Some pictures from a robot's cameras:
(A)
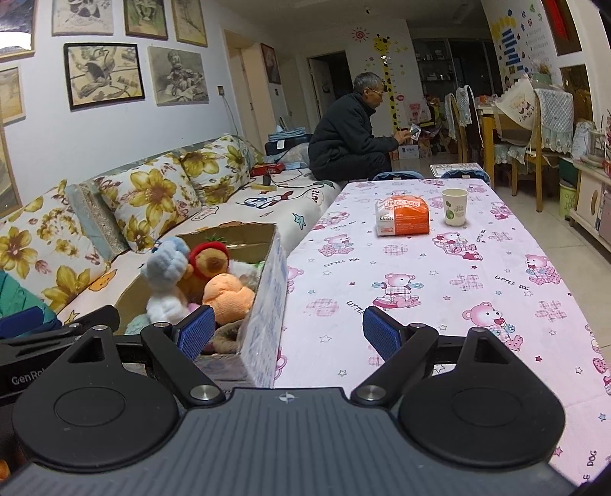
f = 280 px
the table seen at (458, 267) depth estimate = 35.8 centimetres
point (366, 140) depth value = 130.5 centimetres
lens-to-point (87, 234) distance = 87.4 centimetres
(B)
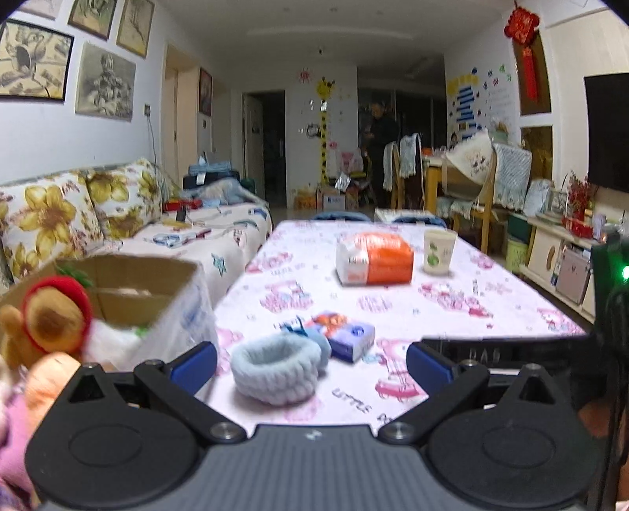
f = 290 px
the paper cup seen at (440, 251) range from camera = 43.5 centimetres
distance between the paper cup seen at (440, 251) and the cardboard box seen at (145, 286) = 40.8 centimetres
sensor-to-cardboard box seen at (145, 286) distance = 22.6 centimetres
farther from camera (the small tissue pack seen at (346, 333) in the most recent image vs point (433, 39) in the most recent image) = point (433, 39) in the most recent image
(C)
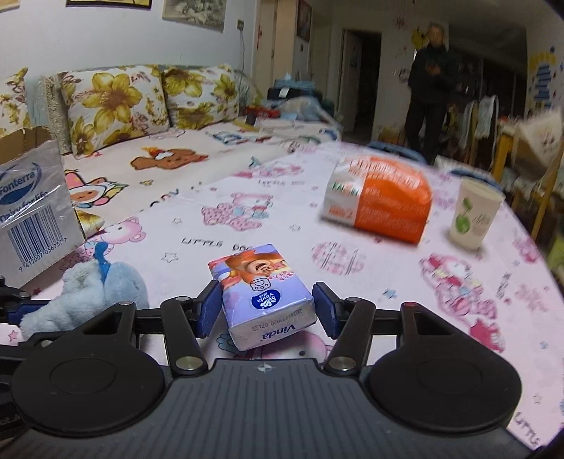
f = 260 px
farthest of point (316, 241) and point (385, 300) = point (316, 241)
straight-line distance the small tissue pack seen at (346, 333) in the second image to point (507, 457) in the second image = 22.7 centimetres
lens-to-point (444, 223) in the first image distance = 50.4 centimetres
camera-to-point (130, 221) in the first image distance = 92.4 centimetres
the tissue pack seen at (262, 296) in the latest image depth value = 11.1 centimetres
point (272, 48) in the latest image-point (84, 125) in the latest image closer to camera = point (84, 125) in the latest image
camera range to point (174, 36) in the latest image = 107.8 centimetres
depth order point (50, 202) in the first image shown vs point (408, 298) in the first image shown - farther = point (50, 202) in the first image shown
